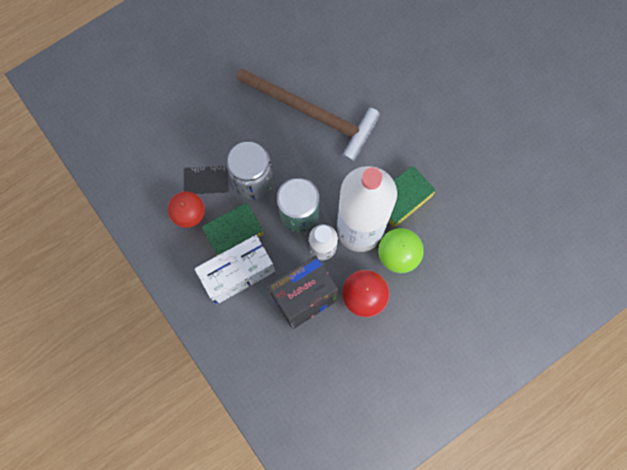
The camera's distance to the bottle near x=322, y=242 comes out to 1.2 m.
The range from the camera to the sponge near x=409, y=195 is 1.3 m.
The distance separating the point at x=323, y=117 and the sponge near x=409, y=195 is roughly 0.2 m.
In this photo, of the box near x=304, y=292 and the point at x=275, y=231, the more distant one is the point at x=275, y=231.
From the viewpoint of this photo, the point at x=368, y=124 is 1.3 m away.
